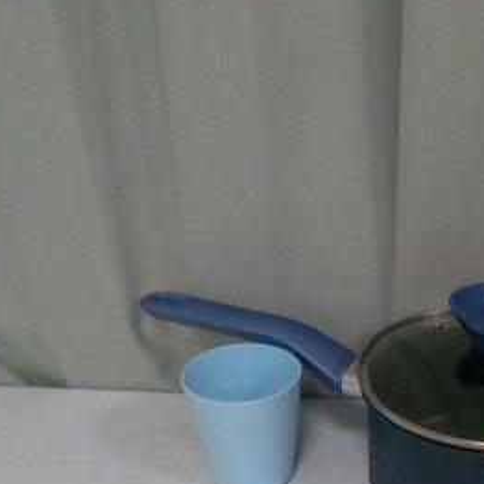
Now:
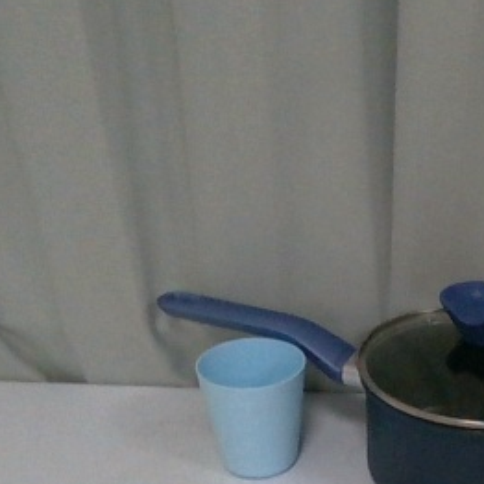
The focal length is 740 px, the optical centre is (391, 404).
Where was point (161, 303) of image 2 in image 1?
[145, 305]
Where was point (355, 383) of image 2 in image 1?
[356, 393]
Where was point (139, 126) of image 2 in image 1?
[117, 111]
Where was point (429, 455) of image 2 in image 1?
[437, 478]
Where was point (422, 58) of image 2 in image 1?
[430, 35]
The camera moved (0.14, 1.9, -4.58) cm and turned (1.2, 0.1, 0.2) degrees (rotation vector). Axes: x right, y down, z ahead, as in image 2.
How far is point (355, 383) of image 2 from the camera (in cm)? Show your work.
In image 1: (356, 393)
Lens distortion: small
Without the rotation = (356, 393) rotated by (-1.2, -0.1, -0.2) degrees = (355, 409)
Shift in y = 409 − 383 = 26 px
Pixels from centre = 409 − 404 = 5 px
Depth = (focal length × move down − pixels from centre × move ahead) ÷ shift = (740 × 1.9 − 5 × (-4.58)) ÷ 26 = (1406 − (-22.9)) ÷ 26 = 1428.9 ÷ 26 = 55.0 cm
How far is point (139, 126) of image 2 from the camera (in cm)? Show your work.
In image 1: (117, 111)
Lens distortion: small
Without the rotation = (117, 111) rotated by (-1.2, -0.1, -0.2) degrees = (117, 130)
Shift in x = 117 − 139 = -22 px
Pixels from centre = 117 − 391 = -274 px
Depth = (focal length × move right − pixels from centre × move ahead) ÷ shift = (740 × 0.14 − (-274) × (-4.58)) ÷ (-22) = (103.6 − 1254.92) ÷ (-22) = -1151.32 ÷ (-22) = 52.3 cm
